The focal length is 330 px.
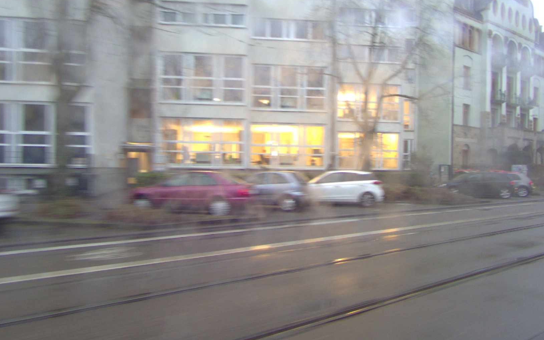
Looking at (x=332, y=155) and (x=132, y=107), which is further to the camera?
(x=332, y=155)

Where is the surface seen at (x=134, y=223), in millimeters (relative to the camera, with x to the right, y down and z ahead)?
(-3301, 1243, 7758)

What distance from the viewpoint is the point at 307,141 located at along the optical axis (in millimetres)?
26056

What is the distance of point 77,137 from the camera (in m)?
15.1

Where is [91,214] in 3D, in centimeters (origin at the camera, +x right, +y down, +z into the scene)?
(-515, 121, 918)

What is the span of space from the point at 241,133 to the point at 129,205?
11.7 m

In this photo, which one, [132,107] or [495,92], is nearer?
[132,107]

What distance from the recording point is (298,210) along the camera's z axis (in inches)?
453

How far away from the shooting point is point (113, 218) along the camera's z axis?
8091 mm

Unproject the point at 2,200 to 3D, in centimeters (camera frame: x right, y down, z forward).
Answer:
(-578, 62, 680)

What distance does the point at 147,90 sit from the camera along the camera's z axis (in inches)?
1041

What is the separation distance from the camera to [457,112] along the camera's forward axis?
102ft

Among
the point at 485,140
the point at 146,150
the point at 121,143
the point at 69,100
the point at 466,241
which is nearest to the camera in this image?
the point at 466,241

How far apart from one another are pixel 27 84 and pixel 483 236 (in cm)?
1824

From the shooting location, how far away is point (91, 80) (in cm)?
1497

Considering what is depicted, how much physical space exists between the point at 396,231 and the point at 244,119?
44.1ft

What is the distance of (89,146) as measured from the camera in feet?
49.4

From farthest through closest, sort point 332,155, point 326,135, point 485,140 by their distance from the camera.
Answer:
point 485,140, point 332,155, point 326,135

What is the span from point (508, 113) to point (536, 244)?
118ft

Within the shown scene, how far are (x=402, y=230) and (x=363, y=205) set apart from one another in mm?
5206

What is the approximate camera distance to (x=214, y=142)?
64.7 feet

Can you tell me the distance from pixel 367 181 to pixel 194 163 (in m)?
10.4
